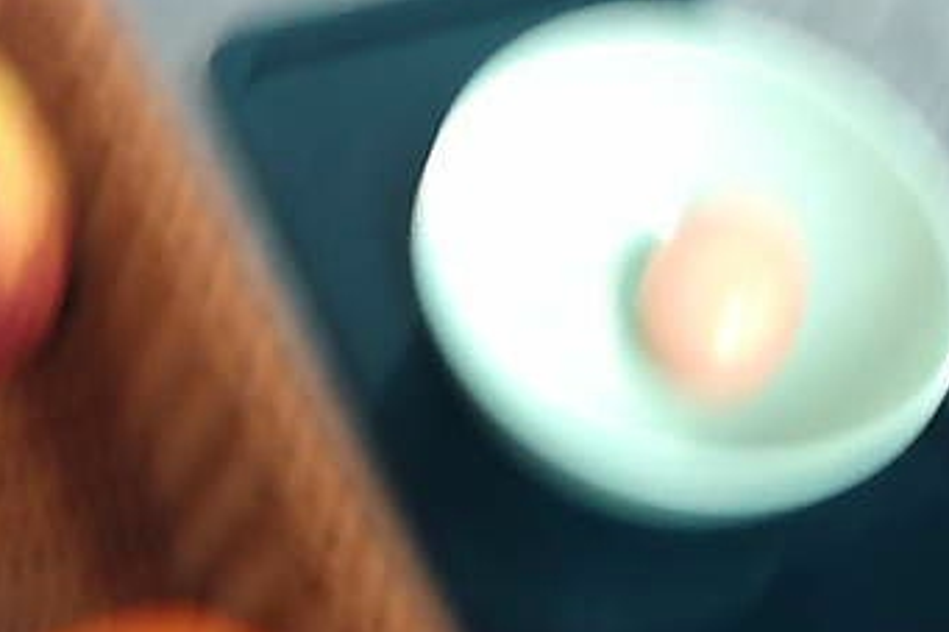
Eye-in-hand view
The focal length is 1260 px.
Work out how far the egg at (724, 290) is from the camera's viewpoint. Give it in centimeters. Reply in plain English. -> The egg at (724, 290) sits 35.6 cm from the camera.
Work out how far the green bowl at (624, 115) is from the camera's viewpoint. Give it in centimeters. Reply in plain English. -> The green bowl at (624, 115) sits 35.6 cm from the camera.
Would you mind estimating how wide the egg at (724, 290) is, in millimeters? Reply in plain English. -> Width-wise, the egg at (724, 290) comes in at 46 mm.
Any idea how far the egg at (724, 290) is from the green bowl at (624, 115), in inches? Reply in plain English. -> The distance of the egg at (724, 290) from the green bowl at (624, 115) is about 2.2 in.
